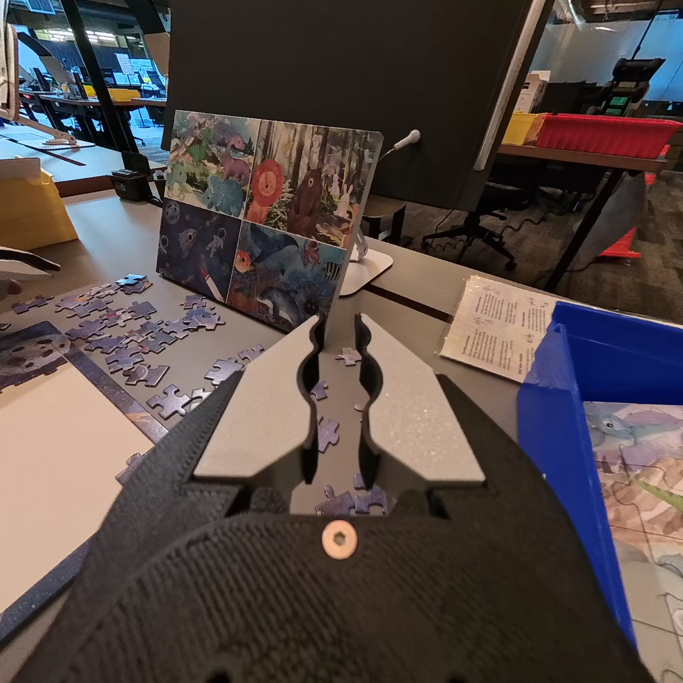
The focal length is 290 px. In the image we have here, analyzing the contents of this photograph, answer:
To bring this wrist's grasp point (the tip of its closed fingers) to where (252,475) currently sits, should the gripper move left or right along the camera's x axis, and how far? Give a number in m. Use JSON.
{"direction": "left", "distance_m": 0.020}

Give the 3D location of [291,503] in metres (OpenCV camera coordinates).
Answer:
(-0.036, 0.118, 0.209)

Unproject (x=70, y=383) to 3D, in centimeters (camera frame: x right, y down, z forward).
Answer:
(-26.5, 4.1, 28.1)

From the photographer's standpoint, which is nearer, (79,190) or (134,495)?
(134,495)

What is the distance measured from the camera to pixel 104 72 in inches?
170.42

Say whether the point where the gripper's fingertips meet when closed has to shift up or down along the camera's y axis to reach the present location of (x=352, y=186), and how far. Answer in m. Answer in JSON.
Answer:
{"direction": "up", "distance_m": 0.142}

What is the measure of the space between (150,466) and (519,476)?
83mm

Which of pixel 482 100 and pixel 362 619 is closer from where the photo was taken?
pixel 362 619

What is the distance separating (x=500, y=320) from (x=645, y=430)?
0.20 m

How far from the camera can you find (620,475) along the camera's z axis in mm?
199

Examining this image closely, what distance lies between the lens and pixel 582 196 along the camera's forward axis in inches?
127.94

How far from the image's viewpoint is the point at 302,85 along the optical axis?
0.32 m

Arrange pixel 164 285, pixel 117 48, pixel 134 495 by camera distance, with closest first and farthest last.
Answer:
pixel 134 495 → pixel 164 285 → pixel 117 48

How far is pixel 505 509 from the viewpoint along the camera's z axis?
58 millimetres

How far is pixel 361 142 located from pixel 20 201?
541 millimetres

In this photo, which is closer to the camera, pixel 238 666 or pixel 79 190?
pixel 238 666

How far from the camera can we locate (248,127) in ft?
1.10

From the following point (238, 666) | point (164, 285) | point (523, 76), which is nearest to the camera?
point (238, 666)

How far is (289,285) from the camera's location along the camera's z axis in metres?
0.34

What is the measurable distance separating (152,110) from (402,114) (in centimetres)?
339.8

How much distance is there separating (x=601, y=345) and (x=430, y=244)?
86.35 inches

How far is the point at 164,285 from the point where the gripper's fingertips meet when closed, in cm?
37.8

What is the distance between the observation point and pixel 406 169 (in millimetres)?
290

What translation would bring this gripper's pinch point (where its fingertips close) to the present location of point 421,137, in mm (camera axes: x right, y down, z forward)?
(77, -183, 125)

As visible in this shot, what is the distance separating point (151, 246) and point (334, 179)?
15.80 inches

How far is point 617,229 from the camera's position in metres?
1.51

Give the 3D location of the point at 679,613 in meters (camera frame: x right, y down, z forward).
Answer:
(0.170, 0.137, 0.144)
